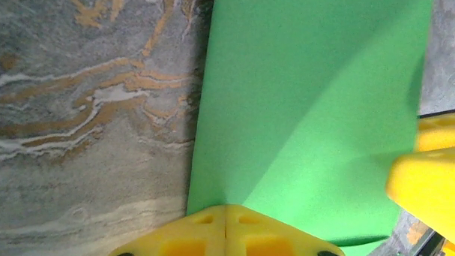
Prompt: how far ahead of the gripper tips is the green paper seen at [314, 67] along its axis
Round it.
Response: 2 cm

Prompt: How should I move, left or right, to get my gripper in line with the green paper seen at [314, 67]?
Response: Right

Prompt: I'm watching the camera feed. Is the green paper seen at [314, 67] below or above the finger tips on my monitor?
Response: Above

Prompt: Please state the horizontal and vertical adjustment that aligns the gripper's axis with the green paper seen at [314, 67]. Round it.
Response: Right: 3 cm / up: 4 cm

